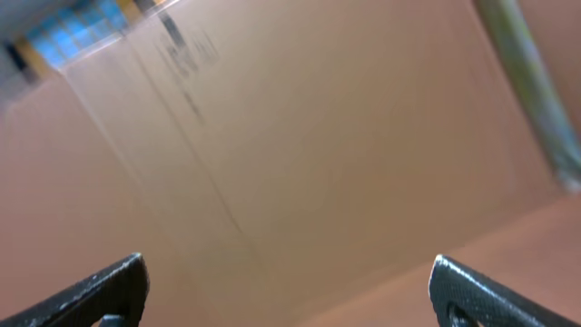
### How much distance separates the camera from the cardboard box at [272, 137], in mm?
Along the camera's viewing axis, the cardboard box at [272, 137] is 650mm out.

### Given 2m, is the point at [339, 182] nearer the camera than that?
Yes.

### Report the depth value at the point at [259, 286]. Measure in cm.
The point at [259, 286] has a depth from the camera of 70.5cm.

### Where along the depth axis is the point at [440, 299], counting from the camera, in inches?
The point at [440, 299] appears at a camera distance of 3.5in.

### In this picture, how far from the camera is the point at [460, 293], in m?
The range from the camera to the point at [460, 293] is 0.079m.

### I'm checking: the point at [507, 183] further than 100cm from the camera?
No.

